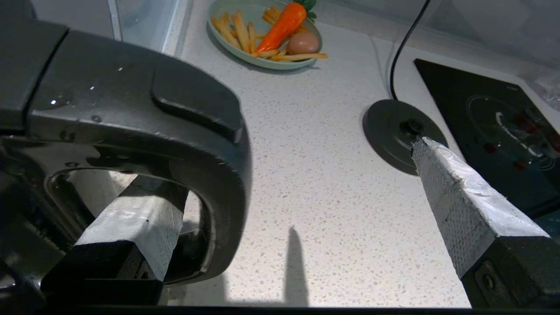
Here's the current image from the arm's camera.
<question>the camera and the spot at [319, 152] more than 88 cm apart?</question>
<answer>No</answer>
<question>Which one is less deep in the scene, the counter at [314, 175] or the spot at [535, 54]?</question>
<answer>Should be the counter at [314, 175].</answer>
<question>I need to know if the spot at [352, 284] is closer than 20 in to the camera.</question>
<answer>Yes</answer>
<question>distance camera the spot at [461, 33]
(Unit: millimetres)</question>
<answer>Depth: 668 mm.</answer>
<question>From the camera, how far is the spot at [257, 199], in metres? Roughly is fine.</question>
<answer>Maybe 0.32 m.</answer>
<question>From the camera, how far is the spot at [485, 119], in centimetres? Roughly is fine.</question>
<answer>The spot at [485, 119] sits about 55 cm away.</answer>
